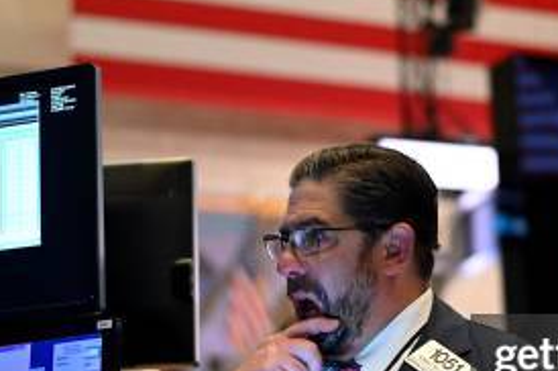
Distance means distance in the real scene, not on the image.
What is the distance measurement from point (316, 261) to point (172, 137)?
7.25 metres

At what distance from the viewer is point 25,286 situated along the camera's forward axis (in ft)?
8.45

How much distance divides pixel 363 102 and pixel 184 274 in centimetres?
676

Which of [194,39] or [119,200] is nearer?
[119,200]

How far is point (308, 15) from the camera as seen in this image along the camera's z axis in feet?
32.1

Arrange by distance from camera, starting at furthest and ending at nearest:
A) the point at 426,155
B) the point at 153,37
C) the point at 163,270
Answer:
the point at 153,37
the point at 426,155
the point at 163,270

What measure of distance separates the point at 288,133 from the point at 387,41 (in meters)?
0.84

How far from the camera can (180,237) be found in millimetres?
3242

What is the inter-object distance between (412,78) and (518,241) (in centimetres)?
197

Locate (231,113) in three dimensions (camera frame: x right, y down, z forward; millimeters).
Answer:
(-286, -433, 9787)

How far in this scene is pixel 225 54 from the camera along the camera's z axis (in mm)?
9525

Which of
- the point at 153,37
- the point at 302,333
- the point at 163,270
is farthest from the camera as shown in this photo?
the point at 153,37

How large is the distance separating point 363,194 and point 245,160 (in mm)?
7540

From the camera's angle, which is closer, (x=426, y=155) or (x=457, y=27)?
(x=426, y=155)

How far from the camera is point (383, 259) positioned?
98.1 inches

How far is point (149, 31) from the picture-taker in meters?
9.30

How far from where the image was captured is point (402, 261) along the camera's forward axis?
250 cm

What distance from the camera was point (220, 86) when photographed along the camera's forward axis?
947cm

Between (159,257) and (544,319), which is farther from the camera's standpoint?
(159,257)

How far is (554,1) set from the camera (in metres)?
10.4

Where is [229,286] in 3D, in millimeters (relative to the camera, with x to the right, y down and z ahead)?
(-330, 668, 10787)

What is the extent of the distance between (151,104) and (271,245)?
22.8 ft

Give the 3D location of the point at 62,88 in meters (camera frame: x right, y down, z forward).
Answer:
(-0.34, -0.15, 2.61)
